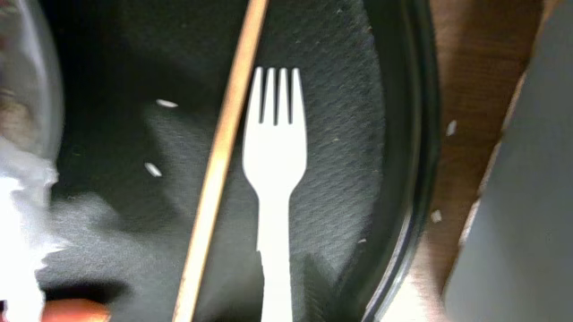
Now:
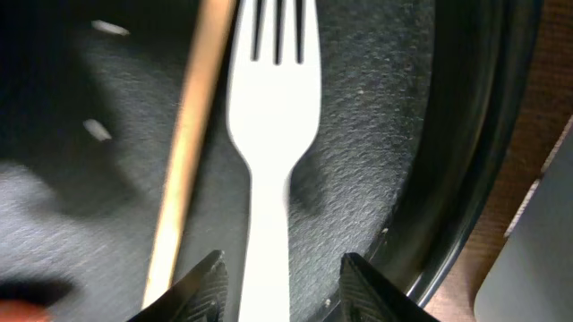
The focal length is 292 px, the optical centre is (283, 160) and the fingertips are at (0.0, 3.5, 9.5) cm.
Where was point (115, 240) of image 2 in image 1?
[159, 251]
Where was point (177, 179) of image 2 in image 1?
[207, 203]
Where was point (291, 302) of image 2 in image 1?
[293, 300]
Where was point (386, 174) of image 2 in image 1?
[359, 198]
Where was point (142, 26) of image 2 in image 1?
[187, 101]
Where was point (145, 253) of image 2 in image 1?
[181, 261]
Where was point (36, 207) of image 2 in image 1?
[104, 227]
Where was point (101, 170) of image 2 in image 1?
[152, 198]
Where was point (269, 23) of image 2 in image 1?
[270, 97]
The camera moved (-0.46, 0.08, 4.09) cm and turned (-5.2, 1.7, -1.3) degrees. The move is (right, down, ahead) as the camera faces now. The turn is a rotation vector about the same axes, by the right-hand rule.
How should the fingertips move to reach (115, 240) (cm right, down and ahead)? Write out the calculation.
In image 1: (159, 251)
Lens distortion: small
Without the rotation = (159, 251) rotated by (5.2, -1.7, 1.3) degrees = (150, 221)
Parallax in x = 150 - 115 = 35 px
Pixels from centre = 150 - 283 = -133 px
Depth = (focal length * move right - pixels from centre * move ahead) / parallax = (292 * (-0.46) - (-133) * 4.09) / 35 = (-134.32 - (-543.97)) / 35 = 409.65 / 35 = 11.7 cm
Right of the camera = (x - centre x) * depth / focal length = (115 - 283) * 11.7 / 292 = -6.7 cm
Down from the camera = (y - centre y) * depth / focal length = (240 - 160) * 11.7 / 292 = 3.2 cm
From the fingertips = (right, down, depth) - fingertips = (-6.7, 3.2, 11.7) - (0.0, 3.5, 9.5) = (-6.7, -0.3, 2.2) cm
Between the fingers? no
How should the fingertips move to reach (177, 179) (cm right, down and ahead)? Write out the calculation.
In image 1: (207, 203)
Lens distortion: small
Without the rotation = (207, 203) rotated by (5.2, -1.7, 1.3) degrees = (198, 175)
Parallax in x = 198 - 177 = 21 px
Pixels from centre = 198 - 283 = -85 px
Depth = (focal length * move right - pixels from centre * move ahead) / parallax = (292 * (-0.46) - (-85) * 4.09) / 21 = (-134.32 - (-347.65)) / 21 = 213.33 / 21 = 10.2 cm
Right of the camera = (x - centre x) * depth / focal length = (177 - 283) * 10.2 / 292 = -3.7 cm
Down from the camera = (y - centre y) * depth / focal length = (179 - 160) * 10.2 / 292 = 0.7 cm
From the fingertips = (right, down, depth) - fingertips = (-3.7, 0.7, 10.2) - (0.0, 3.5, 9.5) = (-3.7, -2.8, 0.7) cm
Between the fingers? no
